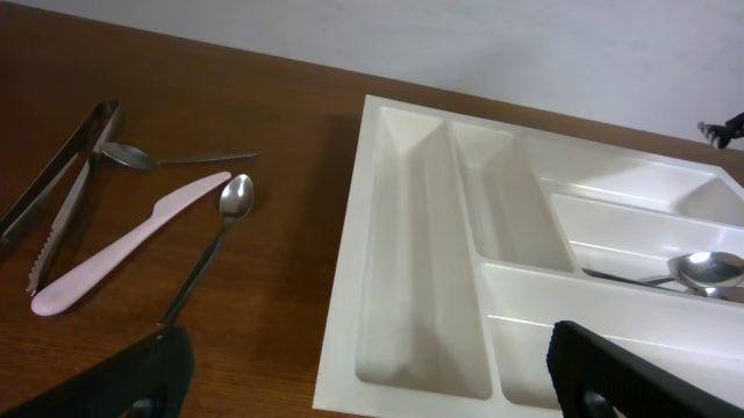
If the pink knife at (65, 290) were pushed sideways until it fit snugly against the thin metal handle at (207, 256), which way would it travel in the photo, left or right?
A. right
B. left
A
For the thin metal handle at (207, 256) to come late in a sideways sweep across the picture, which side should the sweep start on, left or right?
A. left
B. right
B
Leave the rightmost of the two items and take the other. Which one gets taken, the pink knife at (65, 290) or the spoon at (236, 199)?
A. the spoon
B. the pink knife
B
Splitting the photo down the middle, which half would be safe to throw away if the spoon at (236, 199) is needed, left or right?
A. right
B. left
A
